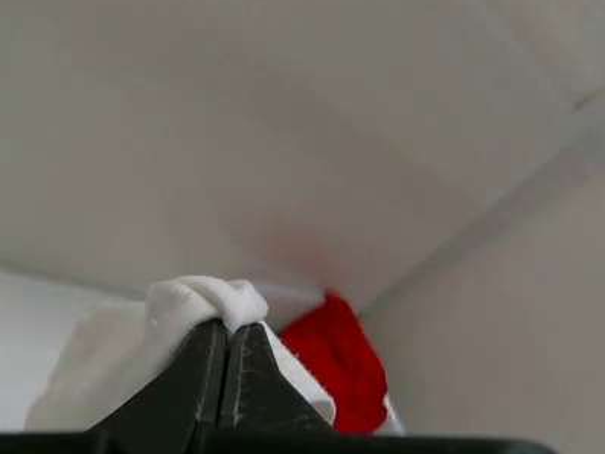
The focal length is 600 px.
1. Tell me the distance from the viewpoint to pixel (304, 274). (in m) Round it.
0.89m
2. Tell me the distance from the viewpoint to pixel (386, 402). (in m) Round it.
0.89m
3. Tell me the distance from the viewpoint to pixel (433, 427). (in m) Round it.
0.94m
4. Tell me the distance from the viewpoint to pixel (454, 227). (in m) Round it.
0.93m
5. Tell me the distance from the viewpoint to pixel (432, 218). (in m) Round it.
0.89m
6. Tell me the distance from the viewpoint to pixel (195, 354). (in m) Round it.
0.11m
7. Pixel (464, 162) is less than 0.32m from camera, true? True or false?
False
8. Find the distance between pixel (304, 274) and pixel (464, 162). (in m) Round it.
0.27m
